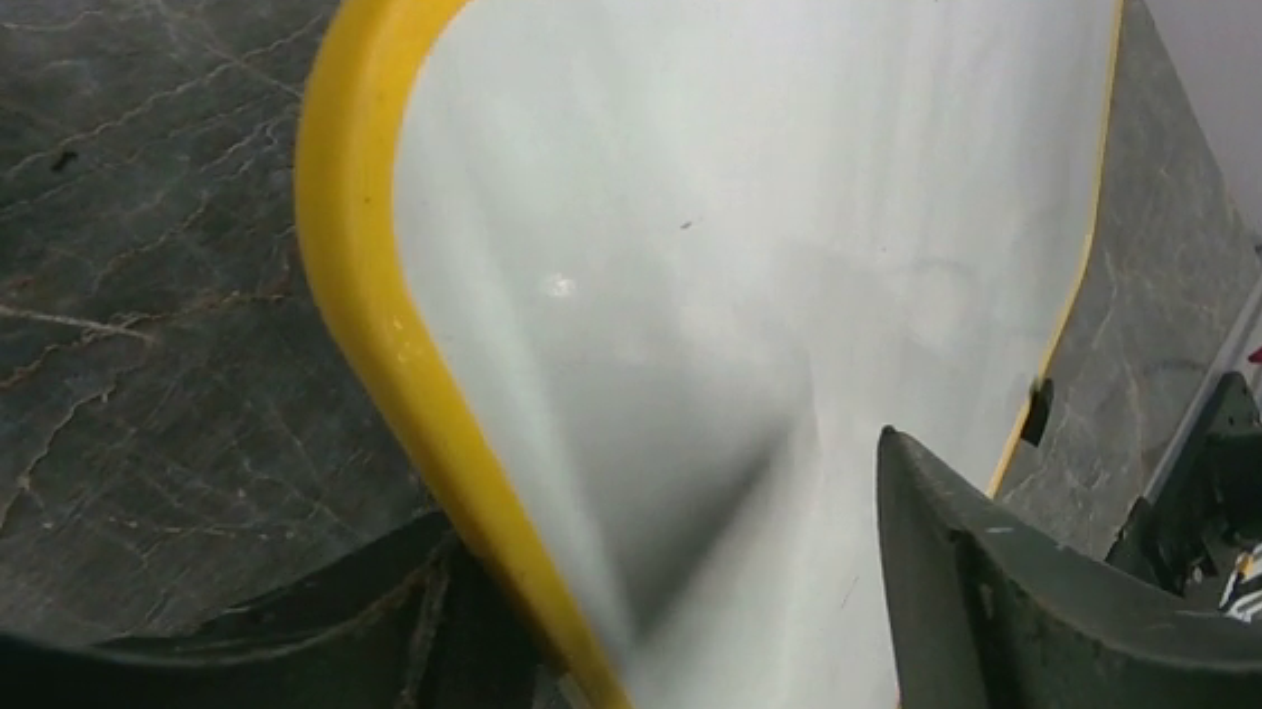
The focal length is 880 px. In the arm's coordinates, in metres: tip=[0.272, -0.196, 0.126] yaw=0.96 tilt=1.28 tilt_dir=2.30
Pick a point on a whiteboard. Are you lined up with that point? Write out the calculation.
Whiteboard: pixel (743, 173)
Spot straight below the gripper: (716, 458)
Error right in the picture ~ -0.019 m, ignoring height (the point only appears right of the landing spot because of the viewpoint)
Error up in the picture ~ 0.033 m
Picture right, in the arm's axes = (cos(yaw), sin(yaw)) = (cos(0.96), sin(0.96)) = (0.574, 0.819)
Picture up, in the arm's axes = (-sin(yaw), cos(yaw)) = (-0.819, 0.574)
Move = error right * picture right + error up * picture up = -0.019 * (0.574, 0.819) + 0.033 * (-0.819, 0.574) = (-0.038, 0.003) m
Goal = tip + move = (0.272, -0.196) + (-0.038, 0.003) = (0.234, -0.193) m
Length of the move = sqrt((-0.038)**2 + 0.003**2) = 0.038 m
Lined up (within 0.02 m)? 0.038 >= 0.02, so no
